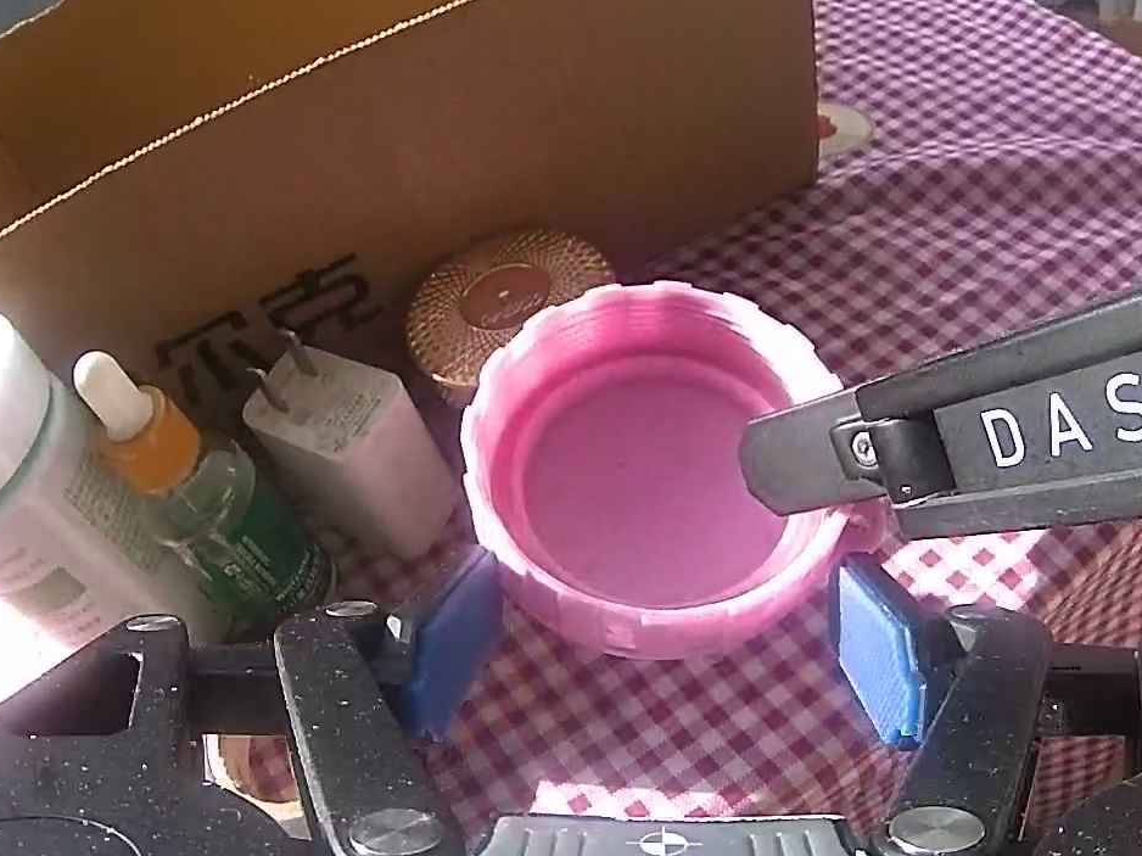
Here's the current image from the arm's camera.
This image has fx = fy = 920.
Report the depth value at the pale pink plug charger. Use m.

It's 0.201 metres away.

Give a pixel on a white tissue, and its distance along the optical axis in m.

I don't see the white tissue anywhere in the frame.

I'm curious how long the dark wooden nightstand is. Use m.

I can't see the dark wooden nightstand here.

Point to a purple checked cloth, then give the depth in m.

(970, 185), 0.292 metres

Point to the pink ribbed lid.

(642, 488)

